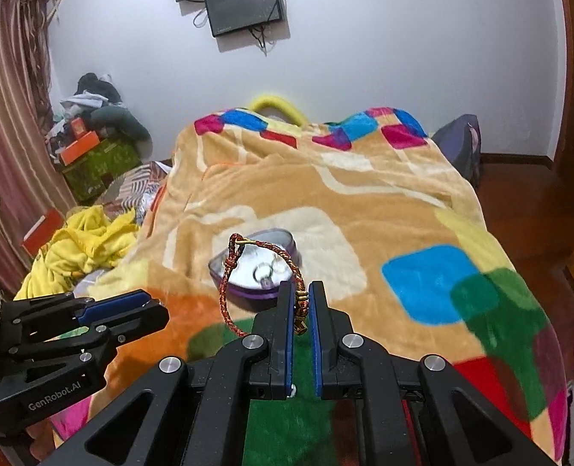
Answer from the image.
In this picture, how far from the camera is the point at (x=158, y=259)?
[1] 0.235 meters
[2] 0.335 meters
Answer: [2]
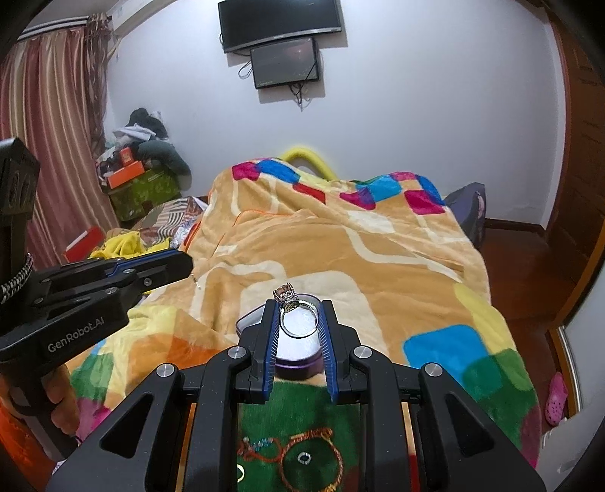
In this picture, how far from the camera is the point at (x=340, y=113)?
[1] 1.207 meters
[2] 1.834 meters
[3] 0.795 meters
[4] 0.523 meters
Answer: [1]
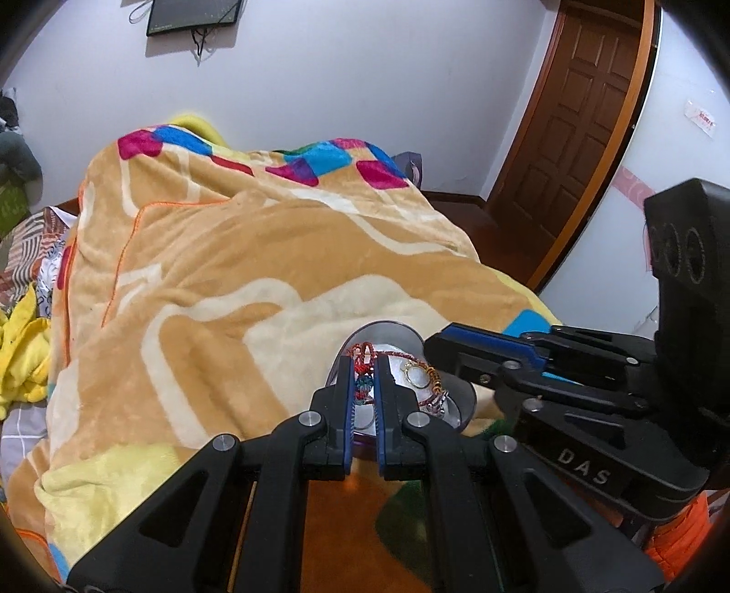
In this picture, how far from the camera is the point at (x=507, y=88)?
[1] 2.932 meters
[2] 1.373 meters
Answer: [2]
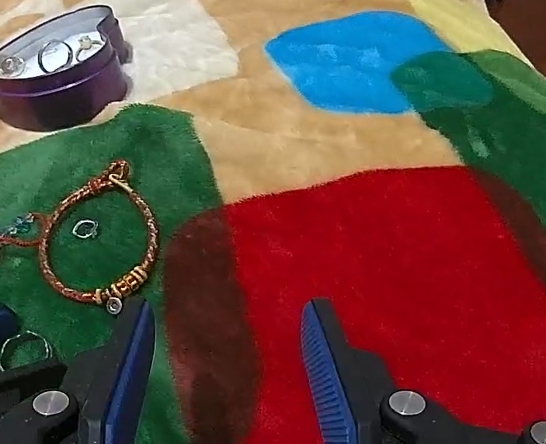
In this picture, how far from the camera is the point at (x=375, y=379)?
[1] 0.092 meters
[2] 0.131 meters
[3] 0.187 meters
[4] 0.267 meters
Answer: [1]
